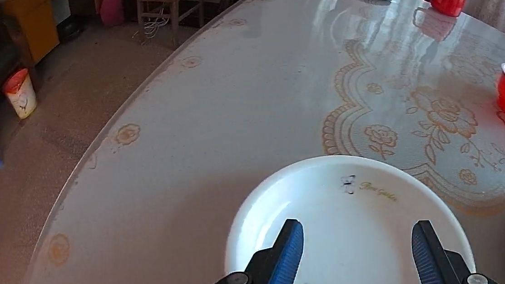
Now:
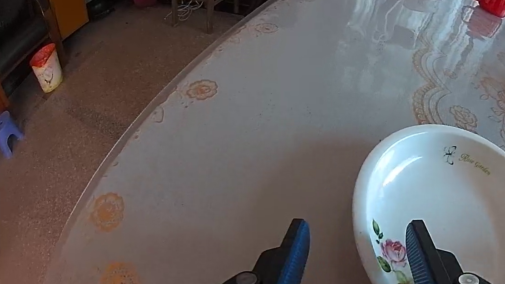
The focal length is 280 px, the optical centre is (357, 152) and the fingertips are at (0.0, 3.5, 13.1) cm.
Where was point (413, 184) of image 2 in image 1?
[305, 218]
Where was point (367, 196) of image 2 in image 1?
[240, 239]
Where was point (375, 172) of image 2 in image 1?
[254, 213]
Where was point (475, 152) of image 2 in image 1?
[377, 180]
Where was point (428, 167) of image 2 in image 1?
[323, 200]
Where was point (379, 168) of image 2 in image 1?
[261, 208]
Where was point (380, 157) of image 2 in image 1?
[259, 197]
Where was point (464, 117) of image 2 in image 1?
[381, 137]
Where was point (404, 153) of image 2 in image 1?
[294, 187]
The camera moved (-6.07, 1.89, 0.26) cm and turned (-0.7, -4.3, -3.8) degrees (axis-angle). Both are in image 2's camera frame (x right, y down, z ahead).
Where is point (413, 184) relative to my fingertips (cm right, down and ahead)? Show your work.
In image 1: (305, 218)
Lens distortion: small
Without the rotation = (305, 218) rotated by (0.7, 4.3, 3.8) degrees = (323, 211)
Disparity in x = 323 − 413 = -90 px
Pixels from centre = 323 − 357 = -34 px
Depth = (focal length × move right − pixels from centre × move ahead) ÷ disparity = (280 × (-6.07) − (-34) × 0.26) ÷ (-90) = (-1699.6 − (-8.84)) ÷ (-90) = -1690.76 ÷ (-90) = 18.8 cm
Right of the camera = (x − centre x) × depth ÷ focal length = (413 − 357) × 18.8 ÷ 280 = 3.8 cm
Down from the camera = (y − centre y) × depth ÷ focal length = (184 − 152) × 18.8 ÷ 280 = 2.1 cm
Offset = (right, down, depth) − fingertips = (3.8, 2.1, 18.8) − (0.0, 3.5, 13.1) = (3.8, -1.4, 5.7) cm
Between the fingers? no
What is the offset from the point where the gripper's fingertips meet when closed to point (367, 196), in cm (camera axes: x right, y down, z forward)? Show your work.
In image 1: (240, 239)
Lens distortion: too large to triangulate
Depth by eye ≈ 14.0 cm
Right of the camera = (x − centre x) × depth ÷ focal length = (367 − 357) × 14.0 ÷ 280 = 0.5 cm
Down from the camera = (y − centre y) × depth ÷ focal length = (196 − 152) × 14.0 ÷ 280 = 2.2 cm
Offset = (right, down, depth) − fingertips = (0.5, 2.2, 14.0) − (0.0, 3.5, 13.1) = (0.5, -1.3, 0.9) cm
Between the fingers? maybe
